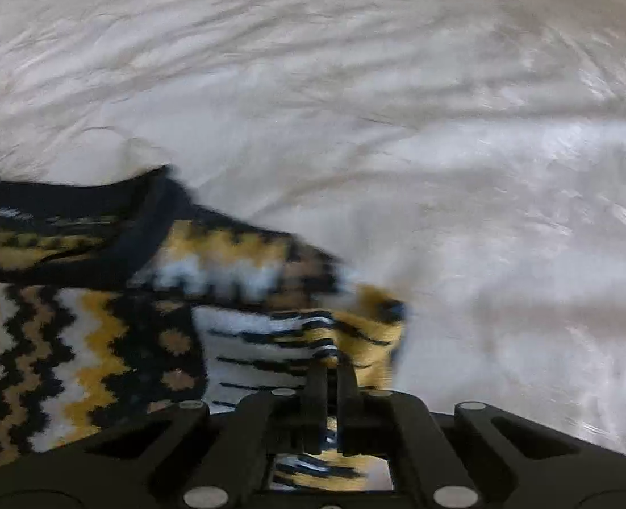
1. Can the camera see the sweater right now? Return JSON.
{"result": true}
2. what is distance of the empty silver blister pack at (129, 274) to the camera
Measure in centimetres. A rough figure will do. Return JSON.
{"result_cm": null}
